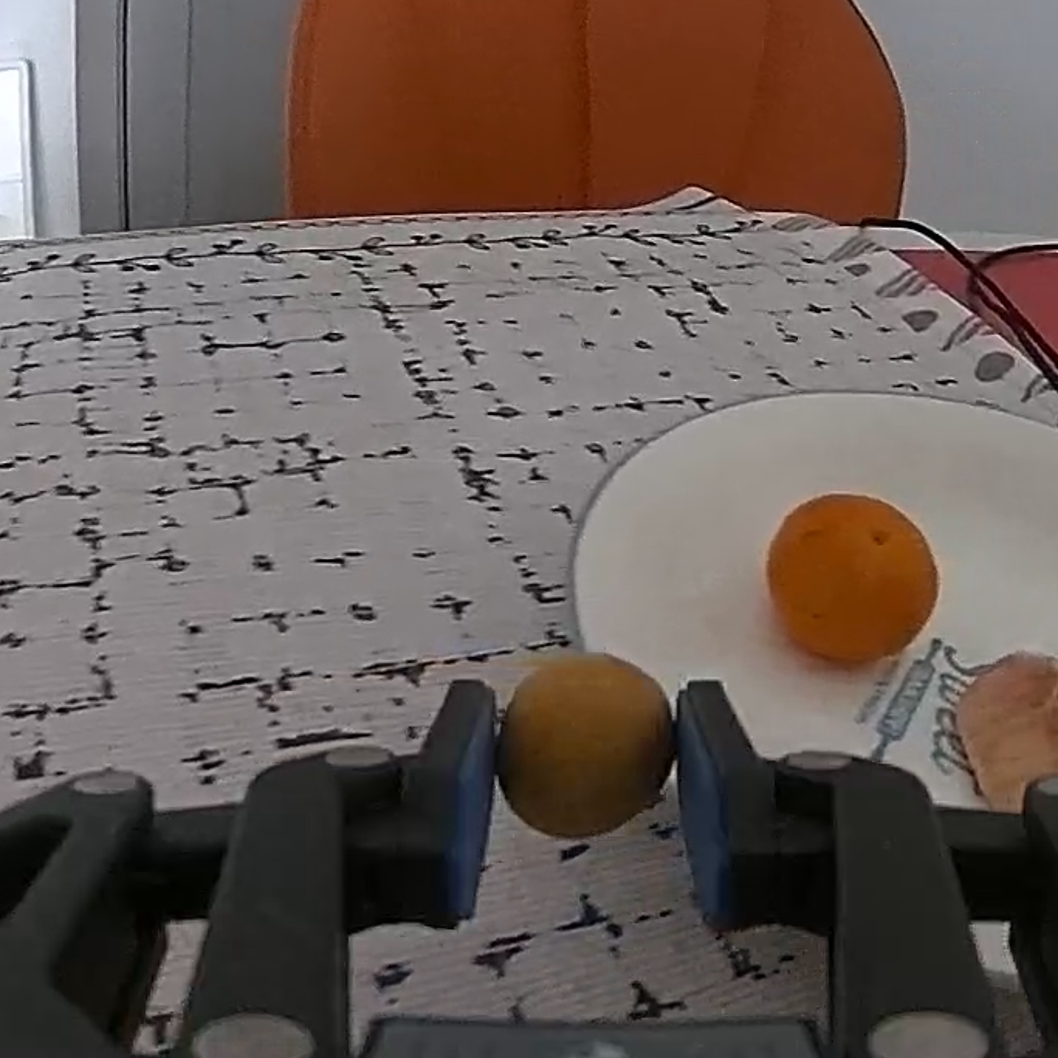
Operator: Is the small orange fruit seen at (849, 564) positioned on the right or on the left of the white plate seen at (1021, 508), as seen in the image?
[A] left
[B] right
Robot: [A]
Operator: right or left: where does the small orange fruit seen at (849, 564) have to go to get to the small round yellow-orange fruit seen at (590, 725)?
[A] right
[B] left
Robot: [B]
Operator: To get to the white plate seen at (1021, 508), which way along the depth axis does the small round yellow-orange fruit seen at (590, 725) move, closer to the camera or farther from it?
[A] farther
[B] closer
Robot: [A]
